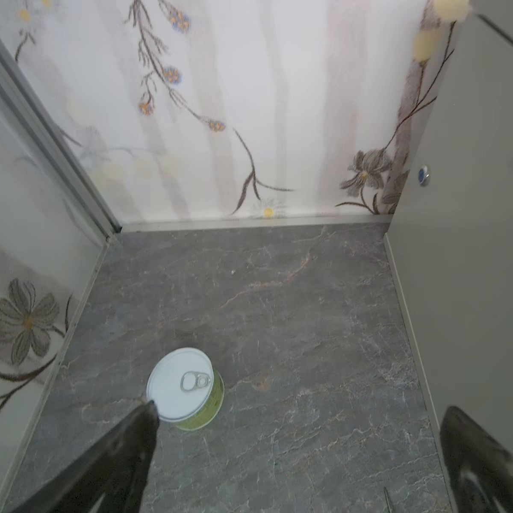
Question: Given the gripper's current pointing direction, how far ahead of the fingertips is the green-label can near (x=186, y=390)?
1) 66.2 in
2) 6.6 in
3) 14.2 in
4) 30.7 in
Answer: 2

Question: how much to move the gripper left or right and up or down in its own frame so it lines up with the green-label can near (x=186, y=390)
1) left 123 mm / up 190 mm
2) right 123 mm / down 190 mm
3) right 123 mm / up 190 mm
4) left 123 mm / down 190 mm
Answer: 4

